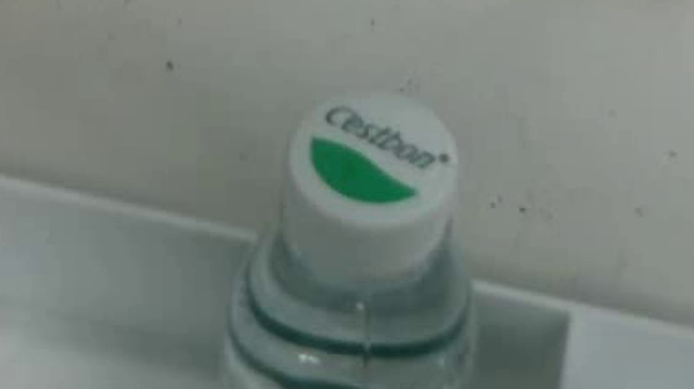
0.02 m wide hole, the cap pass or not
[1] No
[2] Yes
1
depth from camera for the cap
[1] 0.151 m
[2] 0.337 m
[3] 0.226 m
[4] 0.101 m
3
